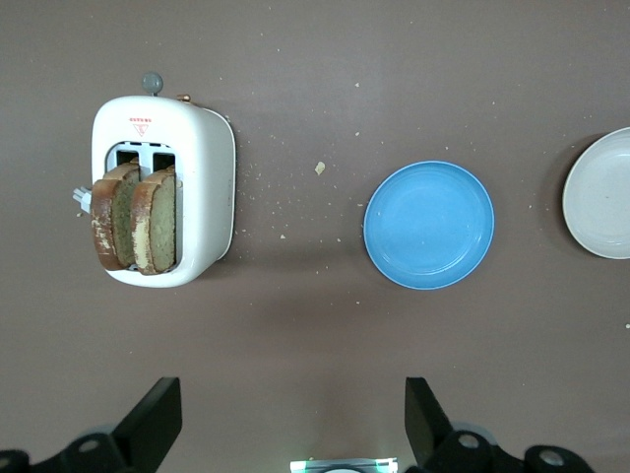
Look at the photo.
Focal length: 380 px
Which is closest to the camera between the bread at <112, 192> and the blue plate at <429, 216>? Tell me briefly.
That's the bread.
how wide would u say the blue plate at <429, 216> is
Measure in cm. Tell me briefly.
Around 20 centimeters, I'd say.
